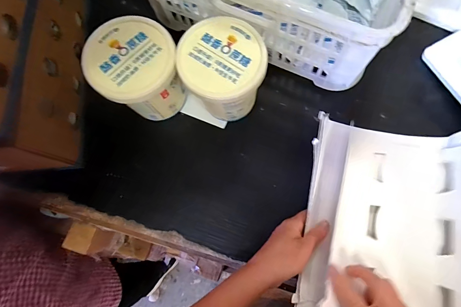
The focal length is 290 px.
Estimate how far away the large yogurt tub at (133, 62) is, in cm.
43.8
